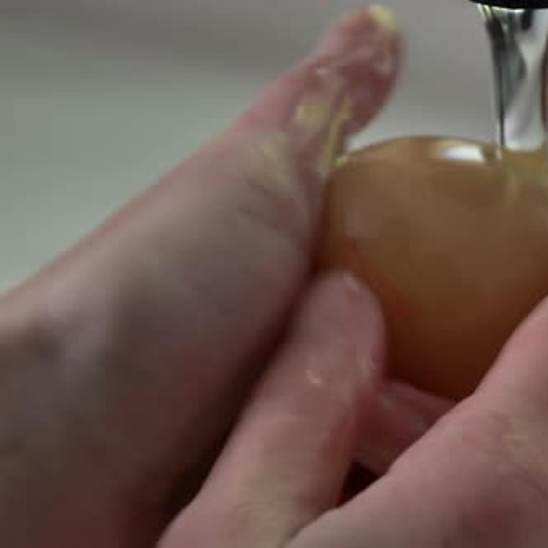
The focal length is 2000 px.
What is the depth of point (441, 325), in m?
0.34
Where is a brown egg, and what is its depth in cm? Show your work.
Position in the image: (451, 246)
Edges: (428, 137), (474, 388)
Size in the image = sqrt((474 - 428)^2 + (388 - 137)^2) = 255 px
Physical size ≈ 4.3 cm
Depth = focal length * physical size / size in the image = 2000 * 4.3 / 255 = 33.7 cm
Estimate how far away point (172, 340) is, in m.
0.33
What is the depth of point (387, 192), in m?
0.34
